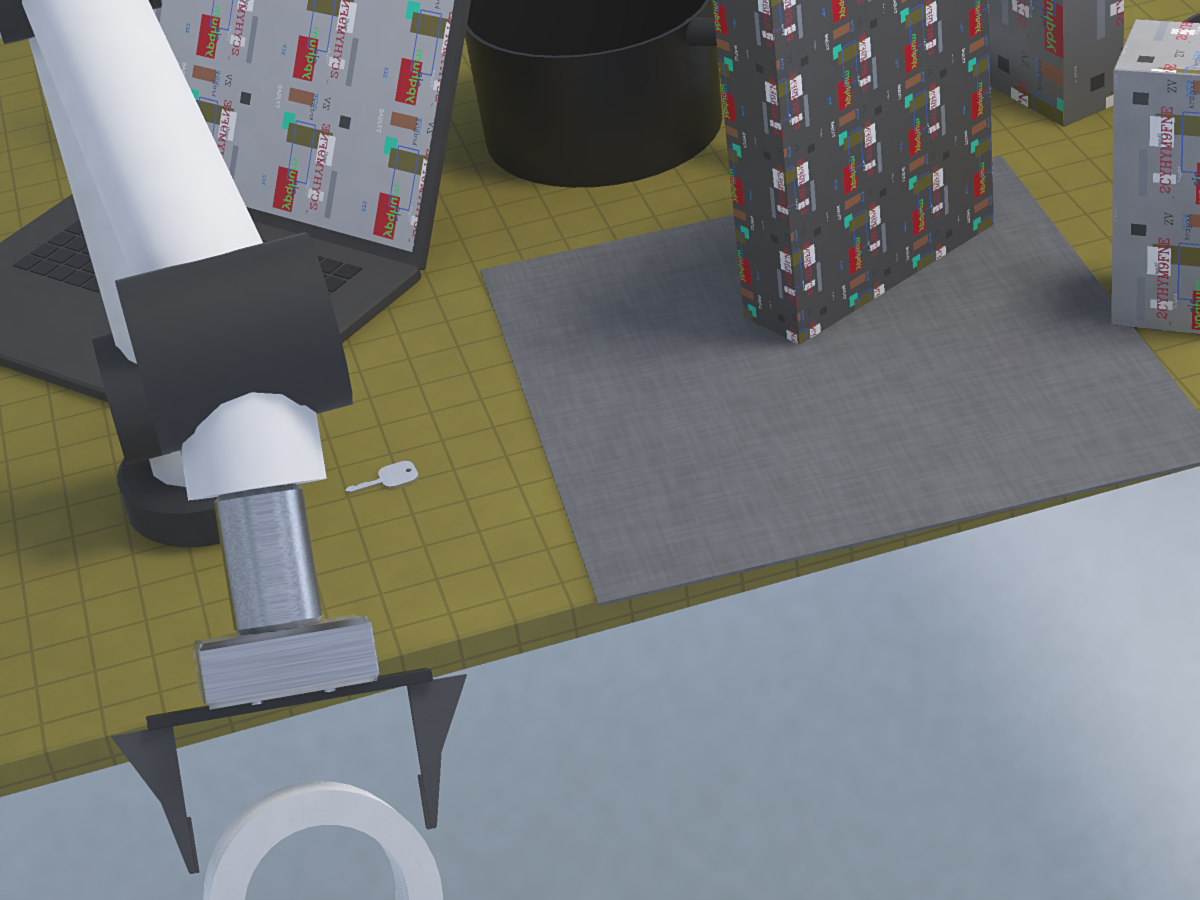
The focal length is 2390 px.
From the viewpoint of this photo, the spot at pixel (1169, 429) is 5.0 ft away.
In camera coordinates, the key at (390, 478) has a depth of 5.2 ft.
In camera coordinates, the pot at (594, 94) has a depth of 6.0 ft.
